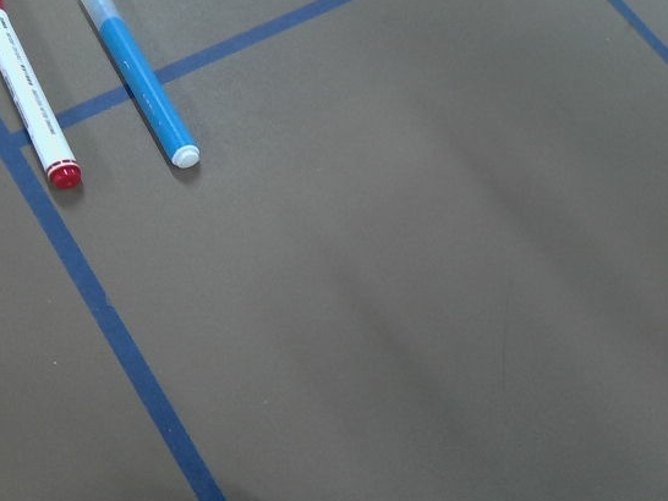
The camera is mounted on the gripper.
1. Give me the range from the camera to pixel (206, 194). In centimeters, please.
30.2 cm
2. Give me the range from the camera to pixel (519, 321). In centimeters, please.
30.4 cm
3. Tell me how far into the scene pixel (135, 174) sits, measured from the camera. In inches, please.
11.8 in
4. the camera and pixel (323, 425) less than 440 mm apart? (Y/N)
Y
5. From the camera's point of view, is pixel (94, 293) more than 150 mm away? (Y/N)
Y
